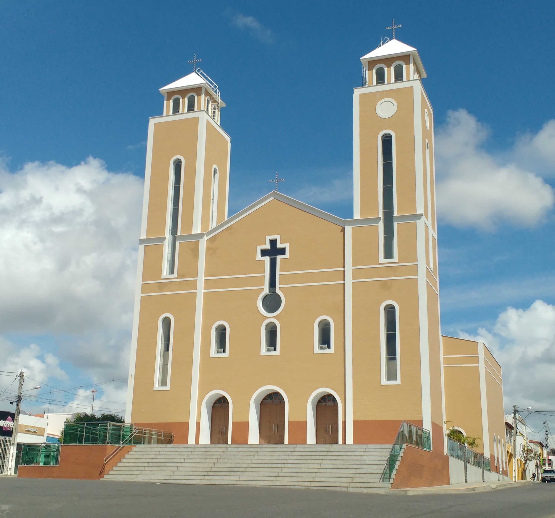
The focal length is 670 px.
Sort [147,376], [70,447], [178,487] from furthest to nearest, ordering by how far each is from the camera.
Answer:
[147,376]
[70,447]
[178,487]

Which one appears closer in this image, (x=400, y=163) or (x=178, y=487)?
(x=178, y=487)

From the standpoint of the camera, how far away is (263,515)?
1062cm

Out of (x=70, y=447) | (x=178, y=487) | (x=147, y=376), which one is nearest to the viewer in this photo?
(x=178, y=487)

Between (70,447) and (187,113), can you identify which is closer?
(70,447)

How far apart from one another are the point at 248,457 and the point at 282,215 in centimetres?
1136

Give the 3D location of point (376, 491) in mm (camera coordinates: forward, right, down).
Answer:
(18312, 2728, 6406)

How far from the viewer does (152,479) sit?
72.1 ft

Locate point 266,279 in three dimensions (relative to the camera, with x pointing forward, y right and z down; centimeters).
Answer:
(2881, -48, 89)

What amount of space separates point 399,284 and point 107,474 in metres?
13.1

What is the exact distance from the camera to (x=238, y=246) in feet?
98.1

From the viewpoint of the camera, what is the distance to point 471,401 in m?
30.9

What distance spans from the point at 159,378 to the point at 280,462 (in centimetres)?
912

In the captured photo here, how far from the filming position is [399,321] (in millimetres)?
26219

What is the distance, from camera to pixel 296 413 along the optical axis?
2664cm

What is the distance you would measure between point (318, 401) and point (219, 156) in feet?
44.2

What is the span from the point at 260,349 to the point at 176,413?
176 inches

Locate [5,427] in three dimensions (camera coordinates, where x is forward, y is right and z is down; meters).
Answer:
(45.75, -18.71, 11.56)

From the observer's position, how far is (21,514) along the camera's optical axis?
33.2 ft

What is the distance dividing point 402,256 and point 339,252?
275 centimetres

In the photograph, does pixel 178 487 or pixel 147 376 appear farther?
pixel 147 376

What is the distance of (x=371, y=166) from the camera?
2878cm

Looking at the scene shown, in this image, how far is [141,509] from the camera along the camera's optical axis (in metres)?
11.5
